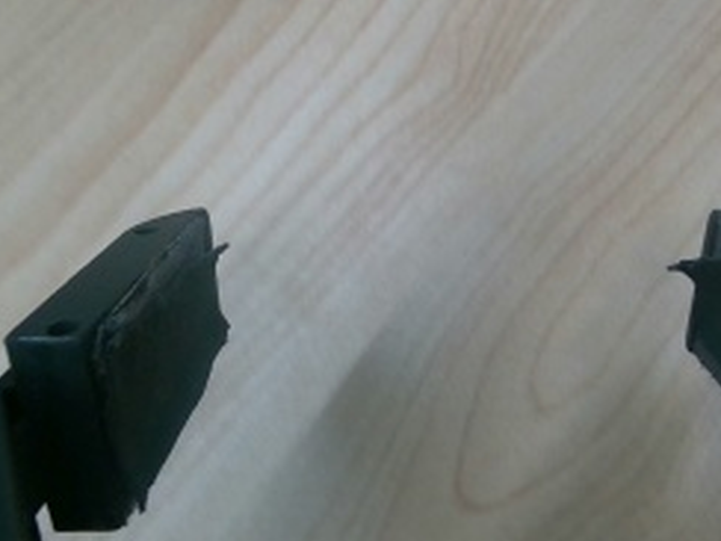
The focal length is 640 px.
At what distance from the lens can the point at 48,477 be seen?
7.4 cm

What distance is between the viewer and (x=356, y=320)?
130 mm

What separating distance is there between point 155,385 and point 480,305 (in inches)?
2.56

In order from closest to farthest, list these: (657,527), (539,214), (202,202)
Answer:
(657,527)
(539,214)
(202,202)

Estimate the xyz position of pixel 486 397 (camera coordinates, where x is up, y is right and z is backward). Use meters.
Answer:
(-0.024, 0.024, -0.119)

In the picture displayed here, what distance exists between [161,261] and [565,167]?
0.083 m

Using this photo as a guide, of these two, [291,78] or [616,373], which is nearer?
[616,373]

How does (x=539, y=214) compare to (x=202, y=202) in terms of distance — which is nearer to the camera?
(x=539, y=214)

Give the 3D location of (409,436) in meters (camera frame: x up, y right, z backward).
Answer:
(-0.031, 0.009, -0.120)

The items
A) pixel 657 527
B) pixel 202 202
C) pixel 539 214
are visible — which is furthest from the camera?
pixel 202 202

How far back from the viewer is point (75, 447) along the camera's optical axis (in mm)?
73

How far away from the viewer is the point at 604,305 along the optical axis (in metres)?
0.119

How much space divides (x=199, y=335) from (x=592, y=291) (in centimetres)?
7.2

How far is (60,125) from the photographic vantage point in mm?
165

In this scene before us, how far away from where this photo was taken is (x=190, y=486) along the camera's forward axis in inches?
5.04

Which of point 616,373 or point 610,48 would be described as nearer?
point 616,373

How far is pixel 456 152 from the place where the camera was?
136mm

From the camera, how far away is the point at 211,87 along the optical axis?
0.516 feet

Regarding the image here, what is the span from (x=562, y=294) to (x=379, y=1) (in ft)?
0.275

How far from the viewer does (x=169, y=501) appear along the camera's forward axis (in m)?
0.128

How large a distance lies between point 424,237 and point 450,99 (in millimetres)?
33

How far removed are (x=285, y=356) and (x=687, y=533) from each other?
0.080 m

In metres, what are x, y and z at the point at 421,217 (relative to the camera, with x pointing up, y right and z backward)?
(0.011, 0.013, -0.133)
